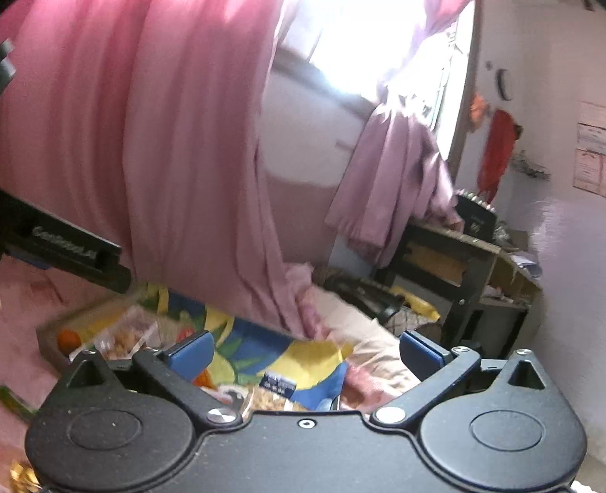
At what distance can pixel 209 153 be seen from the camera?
53.0cm

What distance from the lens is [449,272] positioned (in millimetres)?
733

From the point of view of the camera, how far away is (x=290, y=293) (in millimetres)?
552

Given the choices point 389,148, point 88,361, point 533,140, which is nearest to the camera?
point 88,361

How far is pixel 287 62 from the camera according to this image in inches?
23.74

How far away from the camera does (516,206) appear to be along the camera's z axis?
1.48 meters

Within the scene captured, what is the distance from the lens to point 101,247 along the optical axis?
116 mm

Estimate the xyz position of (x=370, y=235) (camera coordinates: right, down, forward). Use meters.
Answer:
(0.176, -0.030, 0.737)

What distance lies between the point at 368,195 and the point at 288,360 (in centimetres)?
50.8

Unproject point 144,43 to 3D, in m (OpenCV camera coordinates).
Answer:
(-0.277, -0.362, 0.355)

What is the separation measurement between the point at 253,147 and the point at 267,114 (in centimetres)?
19.1

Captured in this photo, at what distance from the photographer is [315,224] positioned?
2.561ft

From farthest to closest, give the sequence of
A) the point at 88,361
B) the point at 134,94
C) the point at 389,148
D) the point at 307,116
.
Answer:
the point at 389,148
the point at 307,116
the point at 134,94
the point at 88,361

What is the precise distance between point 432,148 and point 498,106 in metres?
0.94

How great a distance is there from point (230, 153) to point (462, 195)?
69.0 cm

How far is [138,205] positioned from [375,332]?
469mm

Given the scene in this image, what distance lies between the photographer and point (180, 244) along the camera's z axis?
53.6cm

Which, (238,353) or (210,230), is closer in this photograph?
(238,353)

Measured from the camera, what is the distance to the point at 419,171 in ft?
2.58

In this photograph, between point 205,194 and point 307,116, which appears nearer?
point 205,194

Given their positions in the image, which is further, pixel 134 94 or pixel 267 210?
pixel 267 210

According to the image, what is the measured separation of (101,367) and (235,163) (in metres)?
0.48

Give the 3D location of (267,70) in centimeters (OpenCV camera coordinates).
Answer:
(-6.4, -31.3, 44.3)
